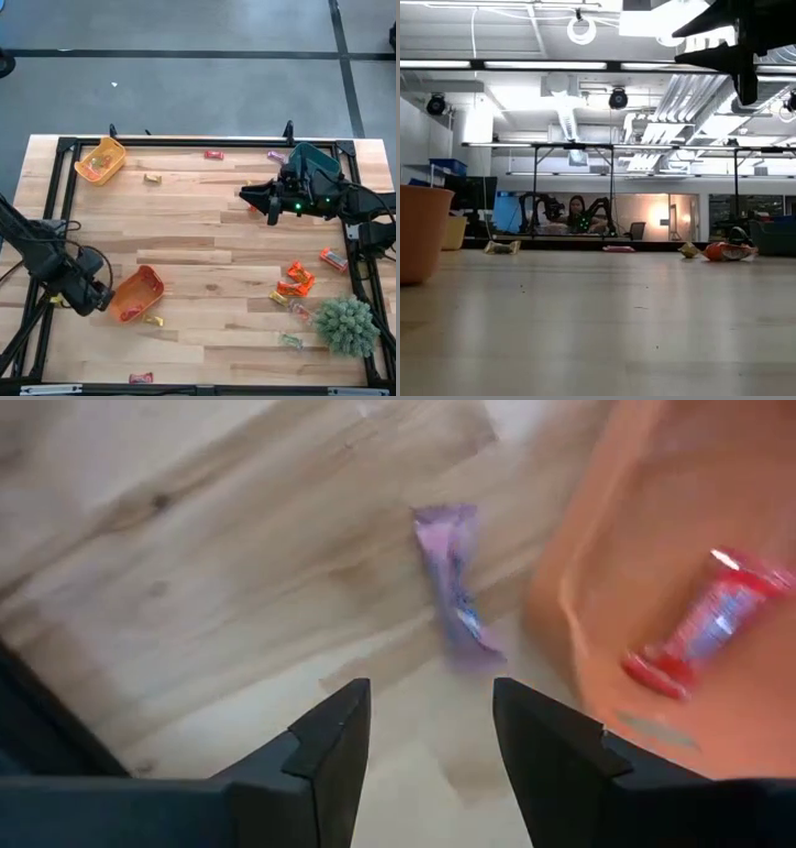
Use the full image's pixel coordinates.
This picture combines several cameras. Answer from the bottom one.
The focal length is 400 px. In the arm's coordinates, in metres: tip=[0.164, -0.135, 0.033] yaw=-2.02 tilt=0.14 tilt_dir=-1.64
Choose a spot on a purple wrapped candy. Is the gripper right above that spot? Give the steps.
Purple wrapped candy: pixel (451, 587)
Spot straight below the gripper: (409, 636)
Offset right in the image ≈ 0.016 m
Offset up in the image ≈ 0.020 m
Image right, in the arm's axes = (cos(yaw), sin(yaw)) = (cos(-2.02), sin(-2.02)) = (-0.434, -0.901)
Image up, in the arm's axes = (-sin(yaw), cos(yaw)) = (0.901, -0.434)
Move = offset right × image right + offset up × image up = 0.016 × (-0.434, -0.901) + 0.020 × (0.901, -0.434) = (0.011, -0.023) m
Target = tip + move = (0.164, -0.135) + (0.011, -0.023) = (0.175, -0.158) m
Length of the move = √(0.011² + (-0.023)²) = 0.025 m
Lined up (within 0.02 m)? 0.025 ≥ 0.02, so no
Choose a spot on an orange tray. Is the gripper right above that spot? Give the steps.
Orange tray: pixel (647, 550)
Spot straight below the gripper: (409, 636)
Offset right in the image ≈ 0.090 m
Offset up in the image ≈ 0.034 m
Image right, in the arm's axes = (cos(yaw), sin(yaw)) = (cos(-2.02), sin(-2.02)) = (-0.434, -0.901)
Image up, in the arm's axes = (-sin(yaw), cos(yaw)) = (0.901, -0.434)
Move = offset right × image right + offset up × image up = 0.090 × (-0.434, -0.901) + 0.034 × (0.901, -0.434) = (-0.008, -0.096) m
Target = tip + move = (0.164, -0.135) + (-0.008, -0.096) = (0.156, -0.231) m
Length of the move = √((-0.008)² + (-0.096)²) = 0.096 m
Lined up (within 0.02 m)? 0.096 ≥ 0.02, so no
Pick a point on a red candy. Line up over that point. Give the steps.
Red candy: pixel (697, 627)
Spot straight below the gripper: (409, 636)
Offset right in the image ≈ 0.107 m
Offset up in the image ≈ 0.006 m
Image right, in the arm's axes = (cos(yaw), sin(yaw)) = (cos(-2.02), sin(-2.02)) = (-0.434, -0.901)
Image up, in the arm's axes = (-sin(yaw), cos(yaw)) = (0.901, -0.434)
Move = offset right × image right + offset up × image up = 0.107 × (-0.434, -0.901) + 0.006 × (0.901, -0.434) = (-0.041, -0.099) m
Target = tip + move = (0.164, -0.135) + (-0.041, -0.099) = (0.123, -0.234) m
Length of the move = √((-0.041)² + (-0.099)²) = 0.107 m
Lined up before moving (within 0.02 m)? 0.107 ≥ 0.02, so no
